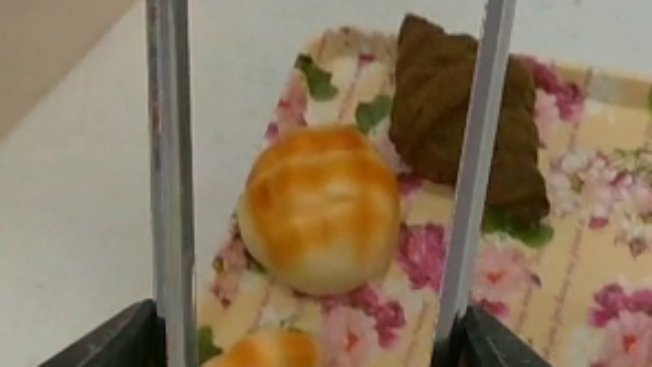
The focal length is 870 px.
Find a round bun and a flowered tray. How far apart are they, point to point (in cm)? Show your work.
Round bun: at (321, 206), depth ≈ 38.0 cm
Flowered tray: at (591, 284), depth ≈ 39.7 cm
Offset in the image plane ≈ 12.8 cm
Depth offset = 39.7 - 38.0 = 1.7 cm
Distance = √(offset in the image plane² + depth offset²) = √(12.8² + 1.7²) = 12.9 cm
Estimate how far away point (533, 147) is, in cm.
40.4
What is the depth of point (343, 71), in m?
0.470
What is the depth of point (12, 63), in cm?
45.6
